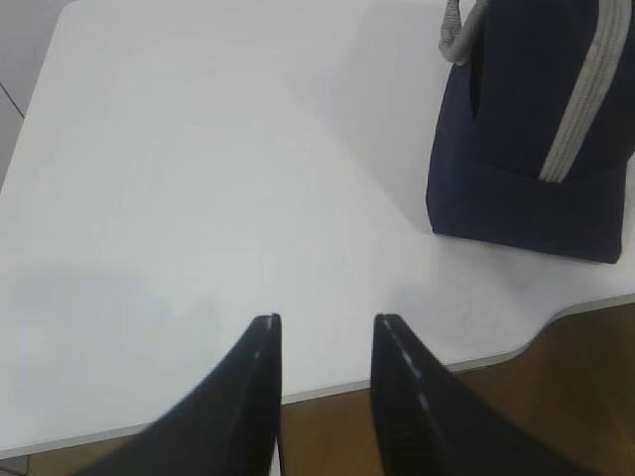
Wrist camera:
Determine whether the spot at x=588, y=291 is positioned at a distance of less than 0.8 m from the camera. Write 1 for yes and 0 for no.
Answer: 1
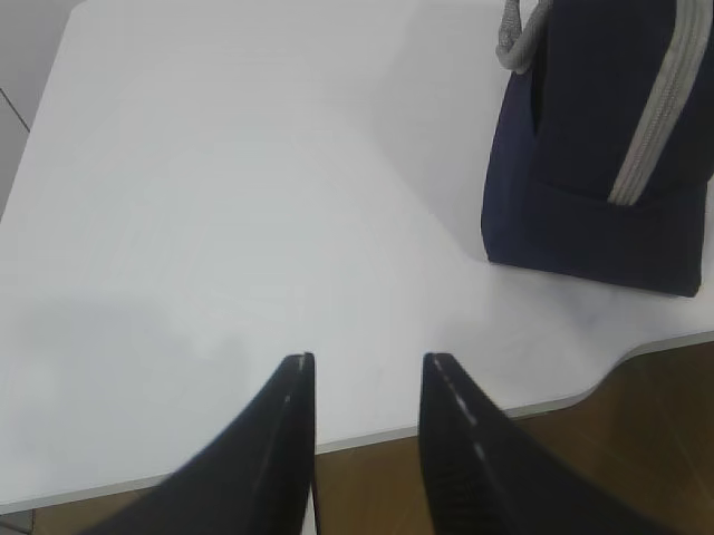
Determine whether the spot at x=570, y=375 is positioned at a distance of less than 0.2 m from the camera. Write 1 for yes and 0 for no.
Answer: 0
